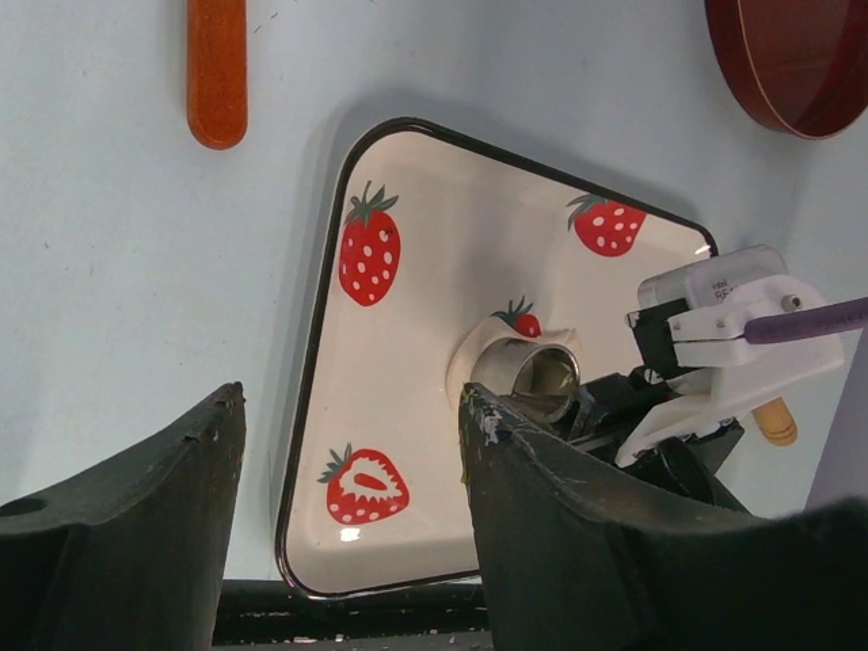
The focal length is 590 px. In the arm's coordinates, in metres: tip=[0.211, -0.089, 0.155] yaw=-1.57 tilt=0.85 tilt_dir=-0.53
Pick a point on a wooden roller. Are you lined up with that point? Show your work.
Wooden roller: at (219, 68)
Where the gripper would land if lowered vertically: (197, 321)
Error right in the picture ~ 0.010 m
Error up in the picture ~ 0.111 m
Picture right, in the arm's axes = (cos(yaw), sin(yaw)) = (cos(-1.57), sin(-1.57)) = (0.001, -1.000)
Picture up, in the arm's axes = (-sin(yaw), cos(yaw)) = (1.000, 0.001)
Move = error right * picture right + error up * picture up = 0.010 * (0.001, -1.000) + 0.111 * (1.000, 0.001) = (0.111, -0.010) m
Target = tip + move = (0.211, -0.089) + (0.111, -0.010) = (0.322, -0.099) m
Length of the move = sqrt(0.111**2 + (-0.010)**2) = 0.111 m
Lined up (within 0.02 m)? 0.111 >= 0.02, so no
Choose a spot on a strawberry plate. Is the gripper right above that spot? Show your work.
Strawberry plate: at (478, 238)
Where the gripper would land if lowered vertically: (197, 321)
Error right in the picture ~ 0.170 m
Error up in the picture ~ 0.036 m
Picture right, in the arm's axes = (cos(yaw), sin(yaw)) = (cos(-1.57), sin(-1.57)) = (0.001, -1.000)
Picture up, in the arm's axes = (-sin(yaw), cos(yaw)) = (1.000, 0.001)
Move = error right * picture right + error up * picture up = 0.170 * (0.001, -1.000) + 0.036 * (1.000, 0.001) = (0.036, -0.170) m
Target = tip + move = (0.211, -0.089) + (0.036, -0.170) = (0.247, -0.259) m
Length of the move = sqrt(0.036**2 + (-0.170)**2) = 0.174 m
Lined up (within 0.02 m)? 0.174 >= 0.02, so no
